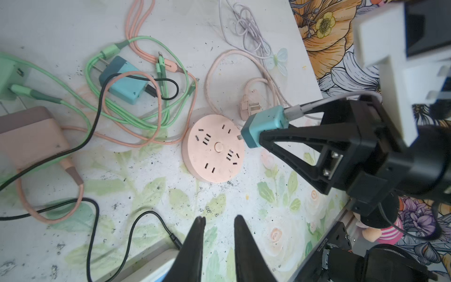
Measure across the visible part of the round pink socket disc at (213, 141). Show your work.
Real size ≈ 10.0 cm
Edges: (213, 114), (213, 182)
Size in pixels = 182 - 114 = 68 px
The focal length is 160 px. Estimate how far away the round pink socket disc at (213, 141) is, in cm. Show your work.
Depth = focal length · real size / size in pixels = 160 · 10.0 / 68 = 23.5 cm
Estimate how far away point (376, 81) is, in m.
0.445
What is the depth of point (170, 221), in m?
0.222
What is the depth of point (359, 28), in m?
0.104
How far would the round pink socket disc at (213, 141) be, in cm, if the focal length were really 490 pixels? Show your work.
Depth = focal length · real size / size in pixels = 490 · 10.0 / 68 = 72.1 cm
